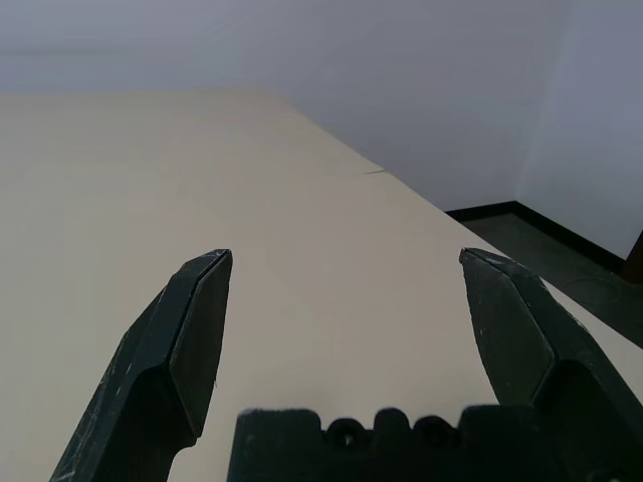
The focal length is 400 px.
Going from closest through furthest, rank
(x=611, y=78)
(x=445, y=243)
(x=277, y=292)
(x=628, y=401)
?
(x=628, y=401)
(x=277, y=292)
(x=445, y=243)
(x=611, y=78)

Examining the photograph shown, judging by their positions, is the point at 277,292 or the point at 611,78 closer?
the point at 277,292

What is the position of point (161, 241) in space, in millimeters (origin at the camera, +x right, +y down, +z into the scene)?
(-127, 1, 324)

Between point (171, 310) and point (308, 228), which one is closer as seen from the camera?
point (171, 310)

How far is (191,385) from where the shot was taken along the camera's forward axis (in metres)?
0.08

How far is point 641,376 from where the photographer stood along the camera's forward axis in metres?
0.22

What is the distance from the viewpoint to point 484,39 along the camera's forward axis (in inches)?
50.84

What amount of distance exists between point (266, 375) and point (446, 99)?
4.439ft

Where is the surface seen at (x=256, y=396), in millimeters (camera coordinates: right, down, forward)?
(-30, 78, 198)

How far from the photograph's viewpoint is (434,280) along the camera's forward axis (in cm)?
29.1

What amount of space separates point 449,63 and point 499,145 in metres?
0.46

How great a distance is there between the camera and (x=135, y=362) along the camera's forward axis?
0.07m

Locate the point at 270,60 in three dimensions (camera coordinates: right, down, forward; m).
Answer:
(-0.118, -0.469, 1.027)

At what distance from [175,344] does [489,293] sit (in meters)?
0.08

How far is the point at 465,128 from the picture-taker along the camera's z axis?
145.0 centimetres

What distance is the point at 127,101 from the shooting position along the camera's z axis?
796 mm

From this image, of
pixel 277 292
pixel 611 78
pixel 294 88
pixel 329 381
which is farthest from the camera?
pixel 611 78

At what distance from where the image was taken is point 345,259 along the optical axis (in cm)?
31.1

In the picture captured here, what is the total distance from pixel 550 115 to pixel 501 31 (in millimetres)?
471

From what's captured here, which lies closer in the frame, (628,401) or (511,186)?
(628,401)

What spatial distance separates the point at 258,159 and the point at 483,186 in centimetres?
138.2

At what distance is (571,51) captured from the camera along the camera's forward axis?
1.45 meters

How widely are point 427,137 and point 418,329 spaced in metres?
1.27
